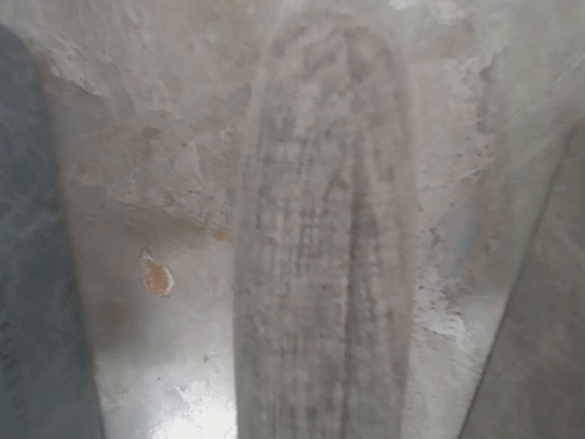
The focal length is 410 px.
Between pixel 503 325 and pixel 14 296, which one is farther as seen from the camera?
pixel 503 325

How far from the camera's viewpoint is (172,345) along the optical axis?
117mm

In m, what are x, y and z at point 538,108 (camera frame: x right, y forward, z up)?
(0.069, 0.118, 0.029)

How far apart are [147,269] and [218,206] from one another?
0.085 feet

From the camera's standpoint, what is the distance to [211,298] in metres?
0.12

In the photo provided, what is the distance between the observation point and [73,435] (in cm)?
10.3

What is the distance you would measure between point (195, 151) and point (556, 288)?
0.10m

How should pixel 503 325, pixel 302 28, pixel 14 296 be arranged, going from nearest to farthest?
pixel 14 296
pixel 302 28
pixel 503 325

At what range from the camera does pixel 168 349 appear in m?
0.12

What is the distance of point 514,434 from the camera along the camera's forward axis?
0.11 meters

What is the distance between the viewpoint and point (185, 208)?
0.364ft

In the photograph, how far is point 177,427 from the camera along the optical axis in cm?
12.1

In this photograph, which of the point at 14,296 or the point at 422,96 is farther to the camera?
the point at 422,96

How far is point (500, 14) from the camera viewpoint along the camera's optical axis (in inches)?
4.41

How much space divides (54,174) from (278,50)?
6.5cm

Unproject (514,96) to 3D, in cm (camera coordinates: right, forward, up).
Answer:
(6.1, 11.6, 3.1)

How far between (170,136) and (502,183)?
0.10 m

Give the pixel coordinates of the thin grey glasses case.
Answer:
(317,308)
